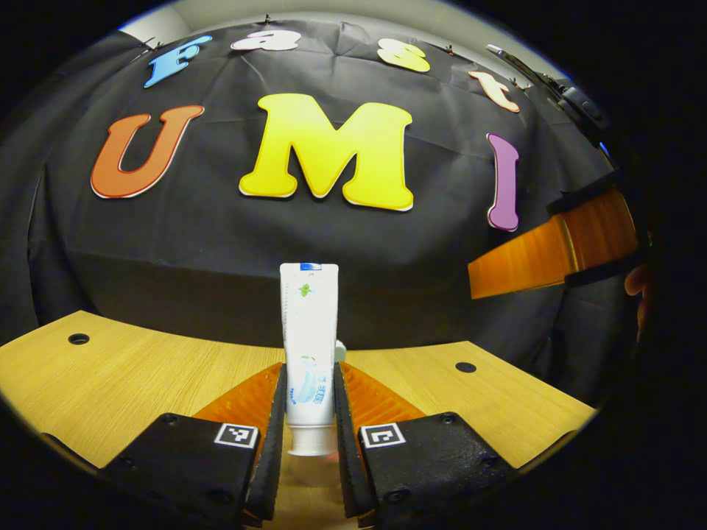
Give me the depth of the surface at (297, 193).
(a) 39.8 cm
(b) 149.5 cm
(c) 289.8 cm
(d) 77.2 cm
a
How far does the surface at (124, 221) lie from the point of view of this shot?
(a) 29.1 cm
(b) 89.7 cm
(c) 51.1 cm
a
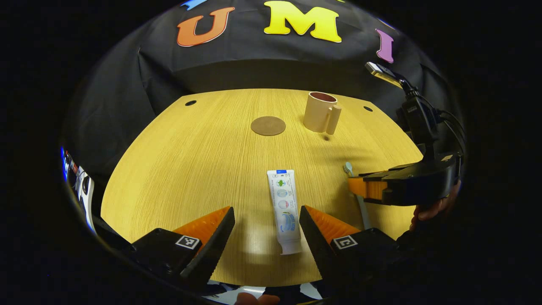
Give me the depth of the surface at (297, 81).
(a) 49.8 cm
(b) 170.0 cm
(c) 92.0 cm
a
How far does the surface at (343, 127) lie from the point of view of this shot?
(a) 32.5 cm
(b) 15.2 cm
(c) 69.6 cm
a
